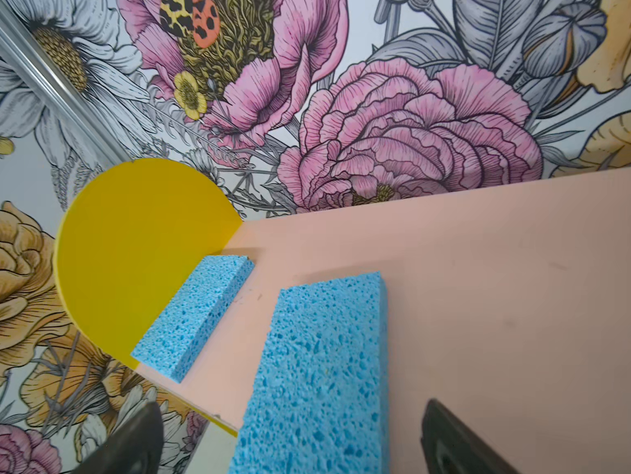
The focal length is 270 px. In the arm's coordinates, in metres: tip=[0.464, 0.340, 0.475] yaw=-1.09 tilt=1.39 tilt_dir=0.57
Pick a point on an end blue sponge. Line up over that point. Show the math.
End blue sponge: pixel (195, 312)
Going straight down, the gripper lands at: (331, 457)
Gap right in the picture ≈ -0.117 m
Gap up in the picture ≈ 0.125 m
Picture right, in the arm's axes = (cos(yaw), sin(yaw)) = (cos(-1.09), sin(-1.09)) = (0.462, -0.887)
Picture up, in the arm's axes = (-sin(yaw), cos(yaw)) = (0.887, 0.462)
Move = gap right · picture right + gap up · picture up = -0.117 · (0.462, -0.887) + 0.125 · (0.887, 0.462) = (0.057, 0.162) m
Target = tip + move = (0.464, 0.340) + (0.057, 0.162) = (0.521, 0.502) m
Length of the move = √(0.057² + 0.162²) = 0.172 m
Lined up to begin with (within 0.02 m)? 0.172 ≥ 0.02, so no
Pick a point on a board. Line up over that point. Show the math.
Board: pixel (502, 274)
Going straight down, the gripper lands at: (331, 457)
Gap right in the picture ≈ 0.106 m
Gap up in the picture ≈ 0.071 m
Picture right, in the arm's axes = (cos(yaw), sin(yaw)) = (cos(-1.09), sin(-1.09)) = (0.462, -0.887)
Picture up, in the arm's axes = (-sin(yaw), cos(yaw)) = (0.887, 0.462)
Move = gap right · picture right + gap up · picture up = 0.106 · (0.462, -0.887) + 0.071 · (0.887, 0.462) = (0.112, -0.061) m
Target = tip + move = (0.464, 0.340) + (0.112, -0.061) = (0.576, 0.279) m
Length of the move = √(0.112² + (-0.061)²) = 0.128 m
Lined up to begin with (within 0.02 m)? 0.128 ≥ 0.02, so no
